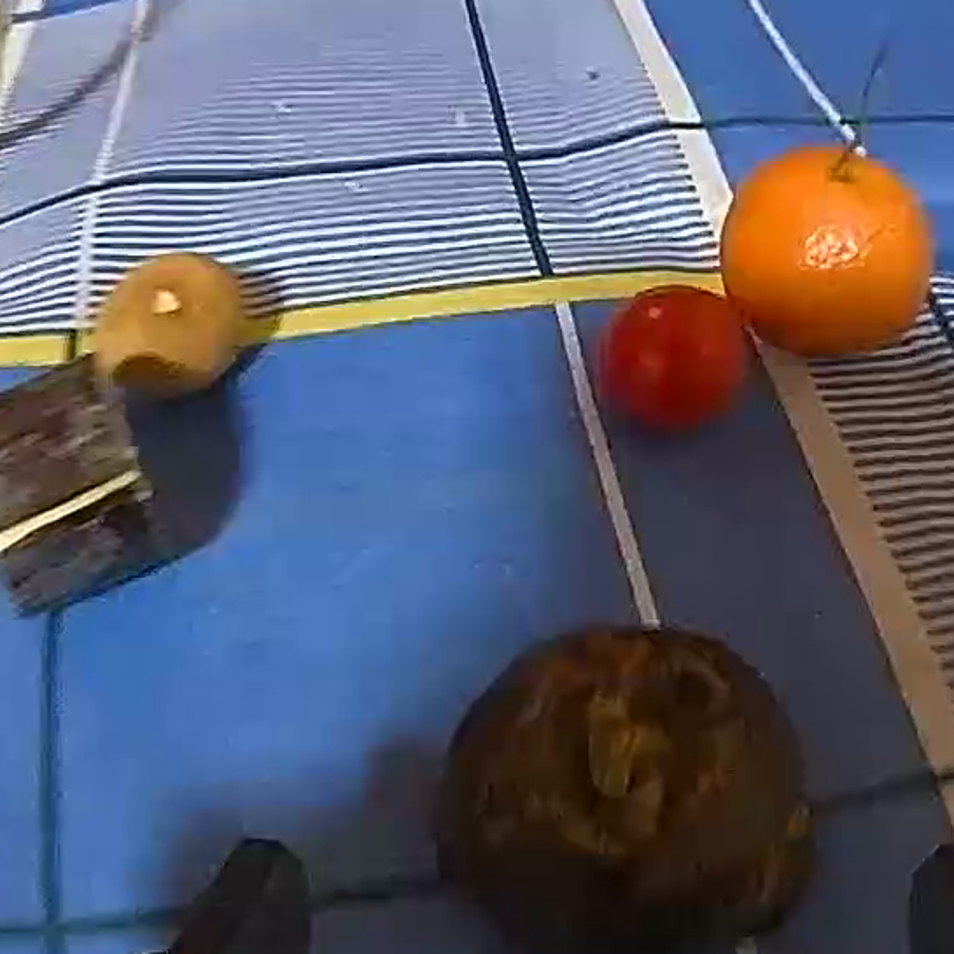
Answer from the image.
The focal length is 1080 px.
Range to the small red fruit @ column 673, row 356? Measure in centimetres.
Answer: Depth: 17.4 cm.
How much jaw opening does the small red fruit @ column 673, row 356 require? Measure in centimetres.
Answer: About 2.6 cm, judging by the image.
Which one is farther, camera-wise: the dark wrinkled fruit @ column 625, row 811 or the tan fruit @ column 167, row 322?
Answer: That's the tan fruit.
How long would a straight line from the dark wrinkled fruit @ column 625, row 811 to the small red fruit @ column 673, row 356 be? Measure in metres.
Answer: Approximately 0.081 m.
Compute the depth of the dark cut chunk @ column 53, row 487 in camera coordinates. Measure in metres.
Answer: Close to 0.135 m.
